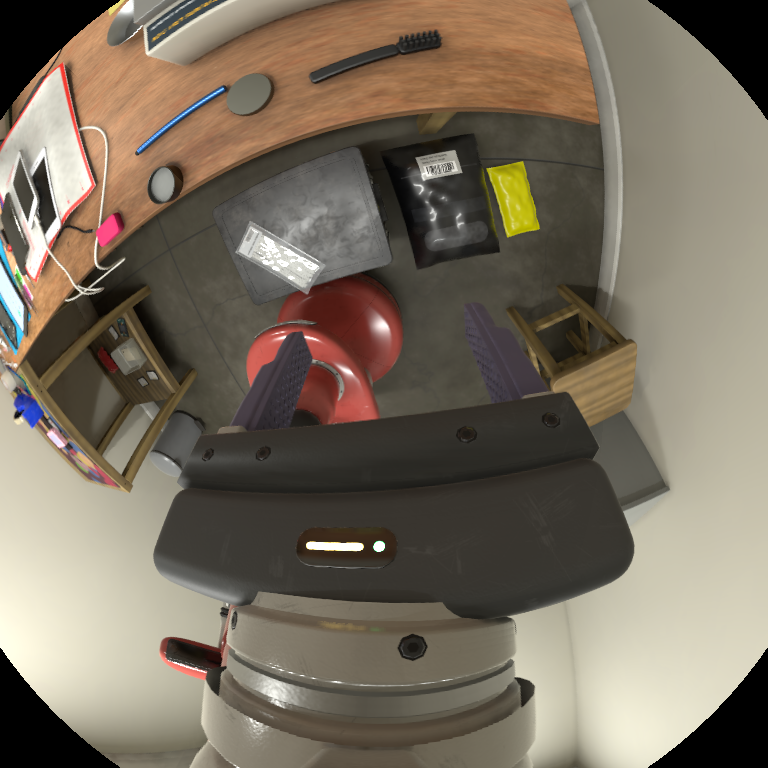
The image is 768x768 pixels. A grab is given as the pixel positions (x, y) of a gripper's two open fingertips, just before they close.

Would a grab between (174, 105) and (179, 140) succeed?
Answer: Yes

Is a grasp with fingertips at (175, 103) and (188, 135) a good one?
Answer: Yes

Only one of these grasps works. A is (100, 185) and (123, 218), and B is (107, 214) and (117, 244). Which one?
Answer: B

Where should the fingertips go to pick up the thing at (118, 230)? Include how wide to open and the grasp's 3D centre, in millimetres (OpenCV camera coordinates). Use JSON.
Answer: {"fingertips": [[106, 213], [118, 245]], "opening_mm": 48, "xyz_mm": [-321, -183, 181]}

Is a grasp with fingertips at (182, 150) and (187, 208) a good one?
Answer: No

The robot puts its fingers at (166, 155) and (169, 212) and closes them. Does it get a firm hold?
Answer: Yes

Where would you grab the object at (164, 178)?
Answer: [[167, 212], [168, 155]]

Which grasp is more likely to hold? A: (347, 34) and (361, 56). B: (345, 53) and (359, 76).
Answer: B

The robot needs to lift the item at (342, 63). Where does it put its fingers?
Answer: [[390, 31], [406, 69]]

